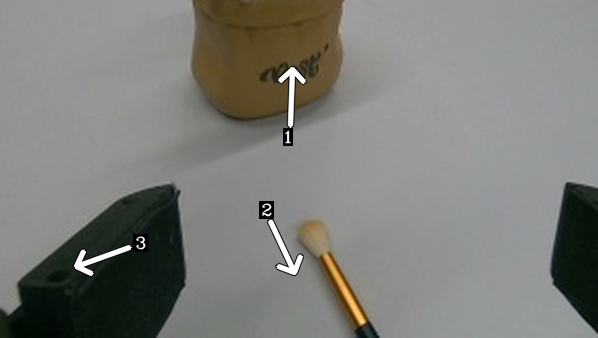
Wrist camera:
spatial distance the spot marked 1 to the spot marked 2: 10.3cm.
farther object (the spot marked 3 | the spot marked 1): The spot marked 1.
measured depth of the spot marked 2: 19.4cm.
